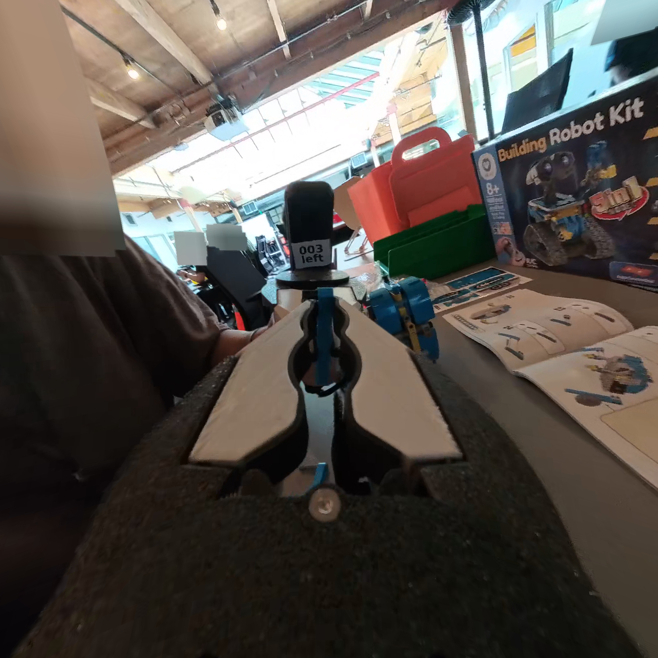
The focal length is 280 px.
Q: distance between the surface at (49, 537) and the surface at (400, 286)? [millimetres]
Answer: Roughly 402 millimetres in a straight line.
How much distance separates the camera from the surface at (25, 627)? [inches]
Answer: 8.3 inches from the camera.
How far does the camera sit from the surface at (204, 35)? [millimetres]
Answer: Close to 3324 millimetres.
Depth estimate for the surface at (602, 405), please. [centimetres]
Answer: I'd say 22.0 centimetres.
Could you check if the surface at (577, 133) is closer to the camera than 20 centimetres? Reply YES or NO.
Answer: NO.
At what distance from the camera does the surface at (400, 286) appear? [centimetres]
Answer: It's about 32.0 centimetres away.
